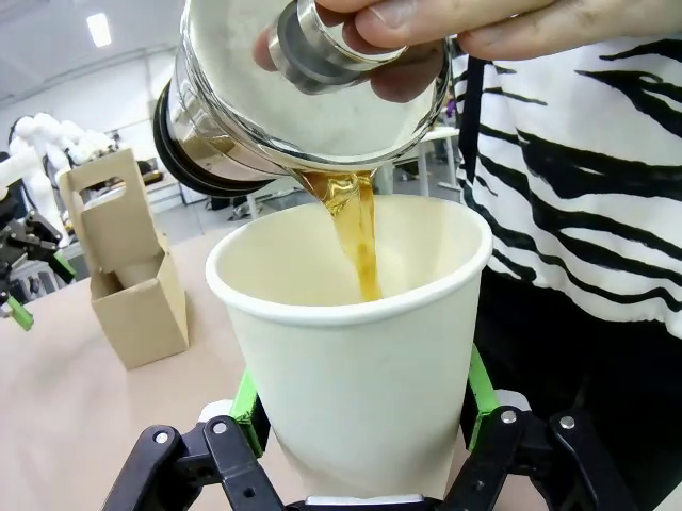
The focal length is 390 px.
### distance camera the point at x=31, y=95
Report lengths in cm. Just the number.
415.3

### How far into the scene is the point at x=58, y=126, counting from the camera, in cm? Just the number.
160.9

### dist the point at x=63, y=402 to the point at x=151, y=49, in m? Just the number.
6.344

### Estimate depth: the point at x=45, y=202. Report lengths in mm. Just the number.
1542

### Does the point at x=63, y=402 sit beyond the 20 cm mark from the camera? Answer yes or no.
yes

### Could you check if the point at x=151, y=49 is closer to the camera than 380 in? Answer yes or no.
yes

